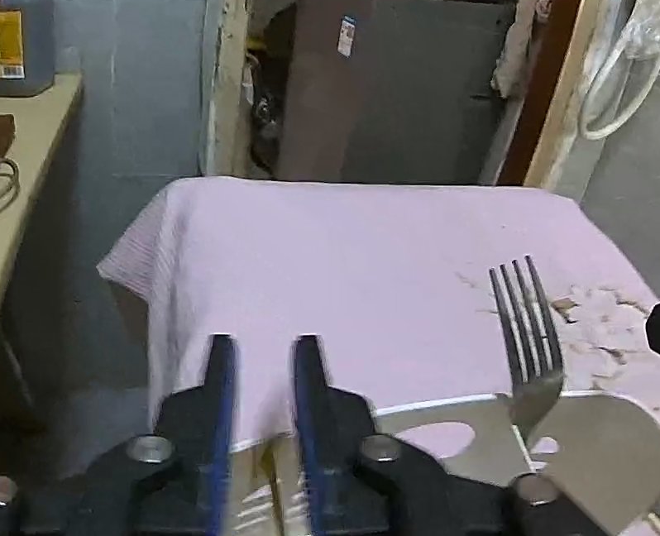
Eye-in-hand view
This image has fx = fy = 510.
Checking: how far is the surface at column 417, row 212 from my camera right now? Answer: about 50.2 cm
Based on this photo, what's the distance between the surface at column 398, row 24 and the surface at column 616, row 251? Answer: about 80.9 cm
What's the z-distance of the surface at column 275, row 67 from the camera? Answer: about 166.4 cm
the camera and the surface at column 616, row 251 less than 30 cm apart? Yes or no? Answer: no
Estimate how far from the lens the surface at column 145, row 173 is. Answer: about 79.1 cm
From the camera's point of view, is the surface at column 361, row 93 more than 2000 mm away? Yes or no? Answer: no
